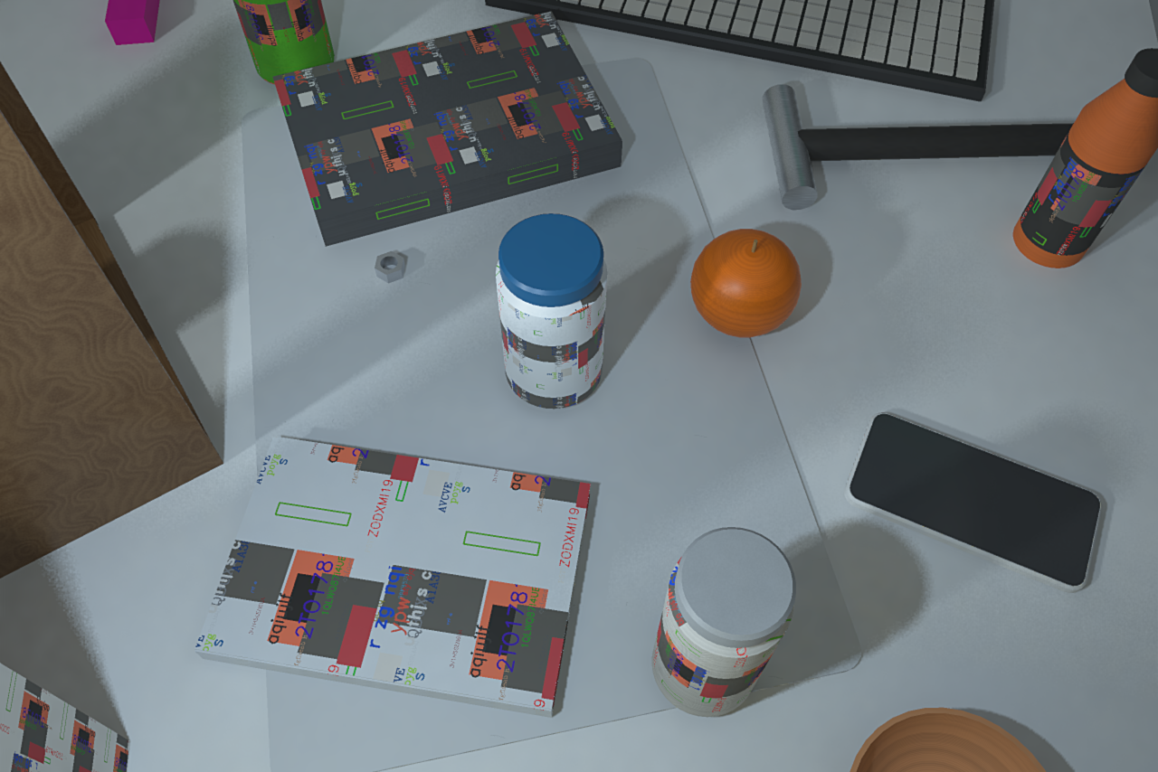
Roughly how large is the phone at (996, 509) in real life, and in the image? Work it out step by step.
Real span ≈ 15.1 cm
Endpoints: (856, 456), (1093, 547)
Span in the image = sqrt((1093 - 856)^2 + (547 - 456)^2) = 254 px
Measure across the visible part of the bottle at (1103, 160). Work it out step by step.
Real span ≈ 5.2 cm
Endpoints: (1067, 136), (1134, 181)
Span in the image = sqrt((1134 - 1067)^2 + (181 - 136)^2) = 81 px
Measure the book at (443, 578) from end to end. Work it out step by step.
Real span ≈ 20.5 cm
Endpoints: (233, 543), (570, 600)
Span in the image = sqrt((570 - 233)^2 + (600 - 543)^2) = 342 px
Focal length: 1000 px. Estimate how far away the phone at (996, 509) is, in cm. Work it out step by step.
Distance = focal length * real span / span in the image = 1000 * 15.1 / 254 = 59.4 cm
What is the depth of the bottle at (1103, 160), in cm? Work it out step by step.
Distance = focal length * real span / span in the image = 1000 * 5.2 / 81 = 64.2 cm
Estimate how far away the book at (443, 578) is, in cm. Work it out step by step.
Distance = focal length * real span / span in the image = 1000 * 20.5 / 342 = 59.9 cm
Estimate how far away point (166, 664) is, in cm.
58.1
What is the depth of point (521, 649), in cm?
56.8
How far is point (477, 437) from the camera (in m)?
0.659
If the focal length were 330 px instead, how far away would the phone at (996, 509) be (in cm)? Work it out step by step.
Distance = focal length * real span / span in the image = 330 * 15.1 / 254 = 19.6 cm
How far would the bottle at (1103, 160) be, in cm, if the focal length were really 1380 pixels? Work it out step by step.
Distance = focal length * real span / span in the image = 1380 * 5.2 / 81 = 88.6 cm
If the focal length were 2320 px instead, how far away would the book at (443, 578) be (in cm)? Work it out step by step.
Distance = focal length * real span / span in the image = 2320 * 20.5 / 342 = 139.1 cm
